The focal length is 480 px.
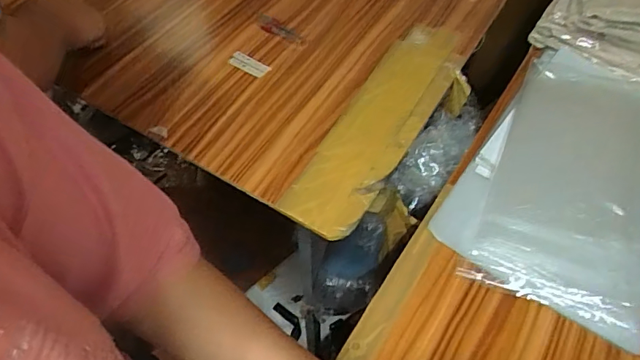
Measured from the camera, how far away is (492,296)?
1.616ft

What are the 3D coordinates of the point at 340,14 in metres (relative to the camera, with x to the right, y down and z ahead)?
(0.034, -0.277, 0.797)

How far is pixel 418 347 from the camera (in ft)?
1.519

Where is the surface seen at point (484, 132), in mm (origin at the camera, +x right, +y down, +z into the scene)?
(221, -64, 640)

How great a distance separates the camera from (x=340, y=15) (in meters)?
0.795

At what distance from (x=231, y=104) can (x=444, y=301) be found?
15.00 inches

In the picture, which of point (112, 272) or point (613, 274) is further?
point (613, 274)

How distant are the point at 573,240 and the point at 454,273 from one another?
0.126m

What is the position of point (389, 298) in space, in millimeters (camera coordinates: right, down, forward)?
(72, 122, 493)

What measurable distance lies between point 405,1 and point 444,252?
487 mm

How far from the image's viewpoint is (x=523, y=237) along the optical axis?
0.506 m

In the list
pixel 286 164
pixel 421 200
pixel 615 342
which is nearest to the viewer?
pixel 615 342

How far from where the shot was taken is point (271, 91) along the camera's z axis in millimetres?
671

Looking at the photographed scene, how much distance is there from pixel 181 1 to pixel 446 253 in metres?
0.626

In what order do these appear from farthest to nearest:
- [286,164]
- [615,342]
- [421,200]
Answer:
[421,200], [286,164], [615,342]

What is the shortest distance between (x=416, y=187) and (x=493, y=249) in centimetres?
18.2

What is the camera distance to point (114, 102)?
0.657 m

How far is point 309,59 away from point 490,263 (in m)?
0.393

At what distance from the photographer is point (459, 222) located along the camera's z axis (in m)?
0.534

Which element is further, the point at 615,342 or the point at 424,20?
the point at 424,20

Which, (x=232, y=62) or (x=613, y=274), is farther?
(x=232, y=62)

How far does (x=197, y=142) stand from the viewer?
0.616 metres

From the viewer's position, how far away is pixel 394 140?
2.011ft
